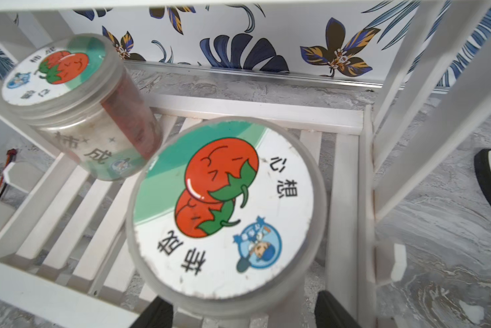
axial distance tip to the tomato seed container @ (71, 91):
0.091 m
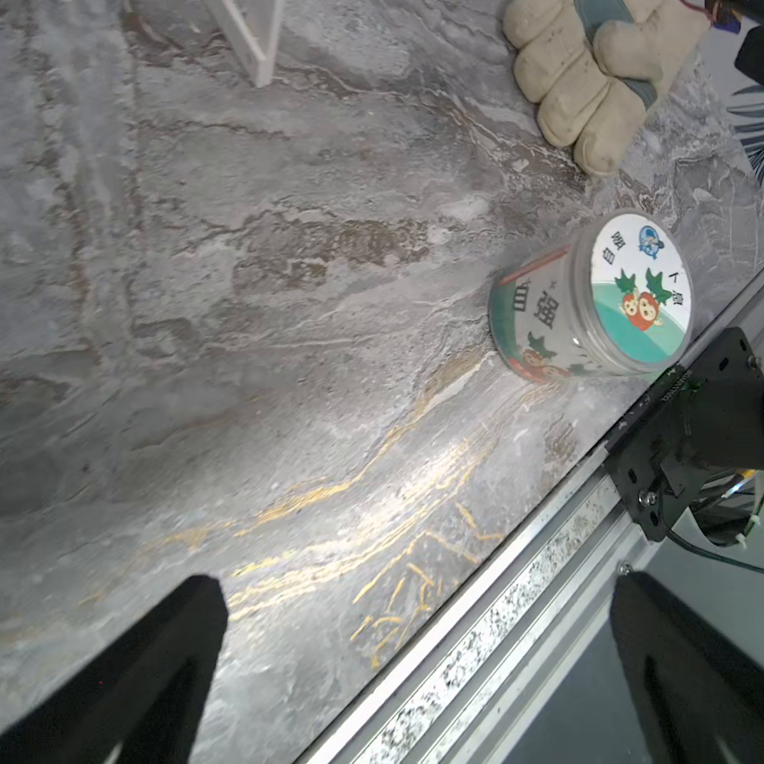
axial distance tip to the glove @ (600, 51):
0.343 m
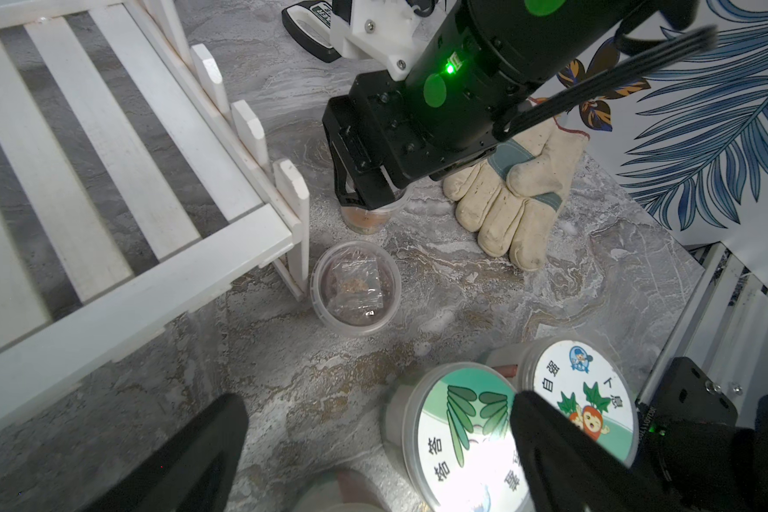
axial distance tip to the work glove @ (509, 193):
0.280 m
